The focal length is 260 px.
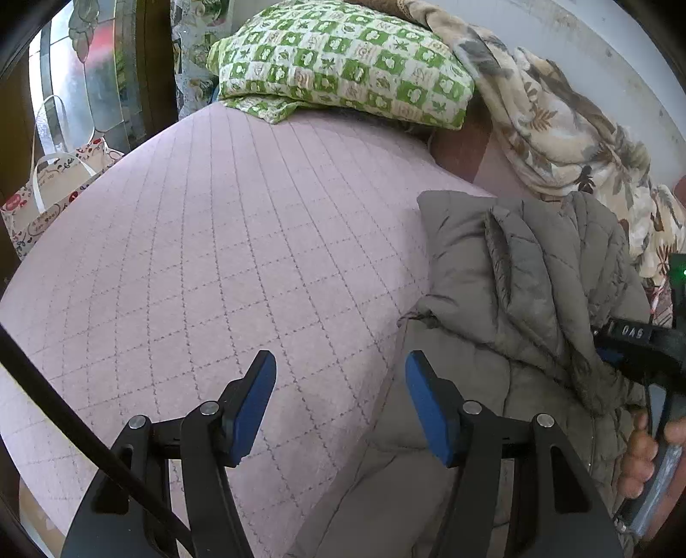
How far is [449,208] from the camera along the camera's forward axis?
253 millimetres

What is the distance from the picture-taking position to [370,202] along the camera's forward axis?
12.36 inches

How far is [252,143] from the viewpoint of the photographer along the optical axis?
35.6 centimetres

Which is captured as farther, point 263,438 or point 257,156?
point 257,156

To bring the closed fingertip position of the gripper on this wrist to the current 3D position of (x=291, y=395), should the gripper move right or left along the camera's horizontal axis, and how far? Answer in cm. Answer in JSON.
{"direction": "left", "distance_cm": 3.4}

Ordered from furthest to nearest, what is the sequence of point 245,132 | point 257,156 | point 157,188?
1. point 245,132
2. point 257,156
3. point 157,188

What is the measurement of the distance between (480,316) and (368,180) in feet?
0.814

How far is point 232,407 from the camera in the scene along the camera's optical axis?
74mm

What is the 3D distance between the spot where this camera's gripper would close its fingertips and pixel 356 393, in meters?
0.063

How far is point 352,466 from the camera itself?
12.9cm

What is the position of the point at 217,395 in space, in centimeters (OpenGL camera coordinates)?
(-8.5, -7.4, -15.5)

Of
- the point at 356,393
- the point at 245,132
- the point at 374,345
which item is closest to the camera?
the point at 356,393

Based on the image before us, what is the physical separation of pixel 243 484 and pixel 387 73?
508 mm

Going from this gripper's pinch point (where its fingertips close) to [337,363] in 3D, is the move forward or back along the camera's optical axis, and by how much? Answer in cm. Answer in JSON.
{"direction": "forward", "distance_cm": 5.8}

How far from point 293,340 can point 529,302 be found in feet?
0.600

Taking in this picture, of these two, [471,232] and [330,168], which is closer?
[471,232]

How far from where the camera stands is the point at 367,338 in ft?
0.676

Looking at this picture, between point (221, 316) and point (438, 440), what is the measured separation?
0.581 feet

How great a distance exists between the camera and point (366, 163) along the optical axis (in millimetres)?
369

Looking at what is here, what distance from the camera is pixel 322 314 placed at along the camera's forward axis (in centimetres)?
21.1

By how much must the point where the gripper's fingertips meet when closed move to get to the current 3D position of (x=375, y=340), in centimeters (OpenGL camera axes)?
(2.7, -0.7, -7.6)

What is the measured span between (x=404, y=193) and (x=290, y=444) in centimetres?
32.7

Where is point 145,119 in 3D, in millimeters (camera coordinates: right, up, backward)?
(-636, 544, -541)

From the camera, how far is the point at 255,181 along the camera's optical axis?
0.992ft

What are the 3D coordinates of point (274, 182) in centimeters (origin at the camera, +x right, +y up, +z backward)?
(-8.4, 13.1, -30.5)

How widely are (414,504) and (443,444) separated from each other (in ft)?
0.295
